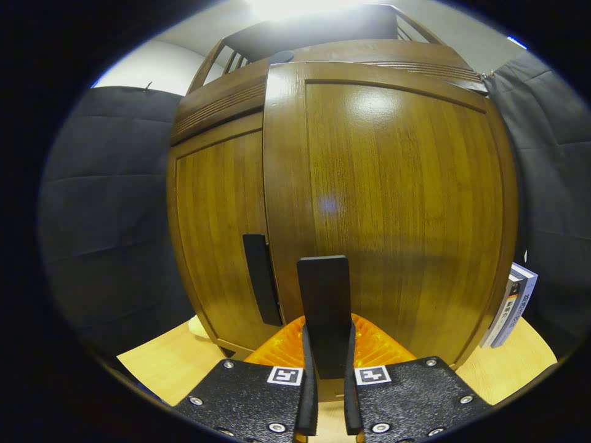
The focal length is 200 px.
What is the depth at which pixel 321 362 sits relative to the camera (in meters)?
0.09

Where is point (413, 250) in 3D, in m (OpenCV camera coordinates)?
(0.083, 0.024, 0.121)

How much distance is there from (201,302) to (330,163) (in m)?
0.25

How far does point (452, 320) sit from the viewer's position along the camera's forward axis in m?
0.12

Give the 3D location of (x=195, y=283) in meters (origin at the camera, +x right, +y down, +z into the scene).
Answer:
(-0.132, 0.088, 0.220)

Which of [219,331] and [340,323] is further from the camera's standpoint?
[219,331]

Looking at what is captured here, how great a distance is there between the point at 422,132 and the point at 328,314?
0.15 meters

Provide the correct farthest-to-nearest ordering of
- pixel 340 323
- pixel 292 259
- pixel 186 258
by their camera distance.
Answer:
1. pixel 186 258
2. pixel 292 259
3. pixel 340 323

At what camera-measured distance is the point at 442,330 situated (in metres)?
0.12

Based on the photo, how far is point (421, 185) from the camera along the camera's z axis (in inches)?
4.45

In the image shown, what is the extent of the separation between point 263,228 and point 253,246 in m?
0.02

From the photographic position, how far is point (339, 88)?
116 mm

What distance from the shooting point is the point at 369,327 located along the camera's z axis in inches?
3.62

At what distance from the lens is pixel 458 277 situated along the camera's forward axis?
111 mm

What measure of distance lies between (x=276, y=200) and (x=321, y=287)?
69mm

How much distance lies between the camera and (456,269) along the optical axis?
0.11 meters

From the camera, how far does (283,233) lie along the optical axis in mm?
133

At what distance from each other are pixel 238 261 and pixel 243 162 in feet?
0.34

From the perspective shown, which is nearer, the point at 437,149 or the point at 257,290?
the point at 437,149

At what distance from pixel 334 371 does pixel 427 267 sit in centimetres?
10.9

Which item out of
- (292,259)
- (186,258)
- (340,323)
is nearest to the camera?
(340,323)

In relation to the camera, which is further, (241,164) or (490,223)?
(241,164)

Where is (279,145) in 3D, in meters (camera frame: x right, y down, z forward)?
(-0.012, -0.059, 0.126)
